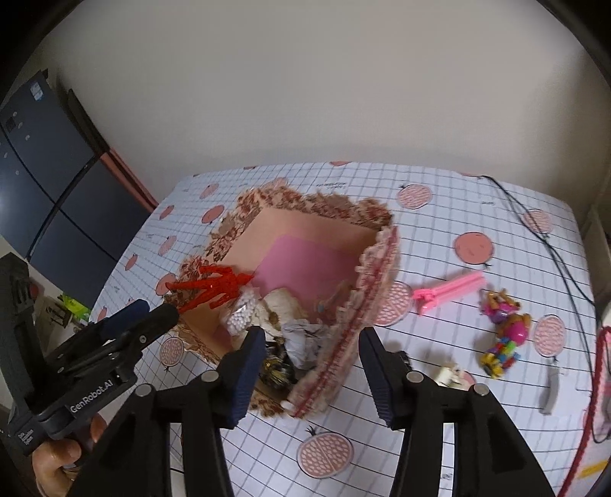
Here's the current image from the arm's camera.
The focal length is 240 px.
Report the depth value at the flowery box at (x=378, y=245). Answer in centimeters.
around 21.6 centimeters
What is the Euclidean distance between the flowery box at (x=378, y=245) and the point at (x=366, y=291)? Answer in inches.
around 1.8 inches
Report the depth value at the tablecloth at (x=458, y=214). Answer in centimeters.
around 33.1 centimeters
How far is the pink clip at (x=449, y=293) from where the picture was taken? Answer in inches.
around 9.9 inches
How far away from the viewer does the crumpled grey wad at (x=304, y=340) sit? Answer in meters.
around 0.233 meters
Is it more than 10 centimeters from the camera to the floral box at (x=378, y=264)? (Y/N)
Y
